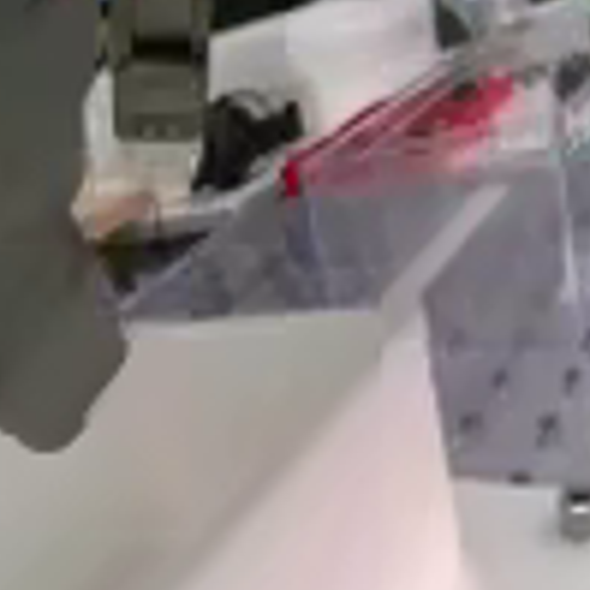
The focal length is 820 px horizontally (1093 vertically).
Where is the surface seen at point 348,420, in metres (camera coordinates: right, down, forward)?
(0.010, 0.017, 0.152)

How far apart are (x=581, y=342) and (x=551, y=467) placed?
0.206 ft

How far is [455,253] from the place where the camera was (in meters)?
0.328

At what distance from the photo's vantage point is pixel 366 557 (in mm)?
154

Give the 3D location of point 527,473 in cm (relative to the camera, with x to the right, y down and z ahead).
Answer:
(6.3, 3.7, 22.4)

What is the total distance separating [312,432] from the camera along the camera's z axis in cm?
14.7

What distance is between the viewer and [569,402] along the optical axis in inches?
9.68

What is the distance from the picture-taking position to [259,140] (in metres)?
1.165

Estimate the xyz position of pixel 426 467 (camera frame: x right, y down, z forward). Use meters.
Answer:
(0.027, 0.027, 0.172)

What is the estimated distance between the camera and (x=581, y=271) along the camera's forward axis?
0.989ft

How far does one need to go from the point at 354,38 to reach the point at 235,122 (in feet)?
0.925

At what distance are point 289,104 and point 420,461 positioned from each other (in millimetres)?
1034

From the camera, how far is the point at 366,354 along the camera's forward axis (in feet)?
0.540

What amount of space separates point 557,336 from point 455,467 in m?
0.067

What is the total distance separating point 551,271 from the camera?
11.90 inches

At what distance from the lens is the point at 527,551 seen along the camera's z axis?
18.2 centimetres
